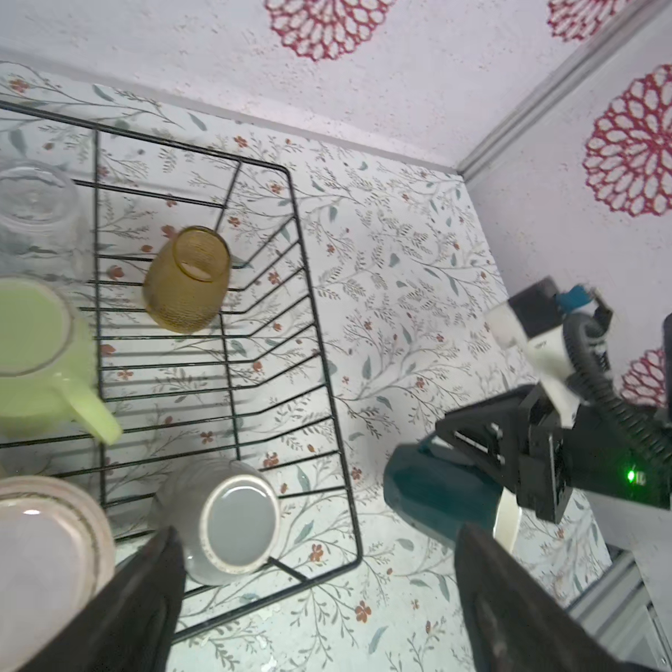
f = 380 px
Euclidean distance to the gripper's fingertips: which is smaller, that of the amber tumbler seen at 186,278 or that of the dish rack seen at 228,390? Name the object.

amber tumbler

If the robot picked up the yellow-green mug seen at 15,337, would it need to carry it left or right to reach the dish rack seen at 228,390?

right

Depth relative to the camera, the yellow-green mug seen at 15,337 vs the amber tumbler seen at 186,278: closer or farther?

closer

